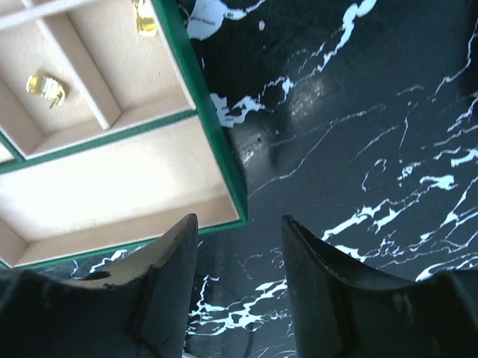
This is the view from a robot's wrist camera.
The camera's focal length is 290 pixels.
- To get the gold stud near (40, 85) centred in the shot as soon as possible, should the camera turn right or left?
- Left.
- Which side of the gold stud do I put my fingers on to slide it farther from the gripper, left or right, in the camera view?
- Right.
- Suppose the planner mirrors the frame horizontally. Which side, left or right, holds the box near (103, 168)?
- Right.
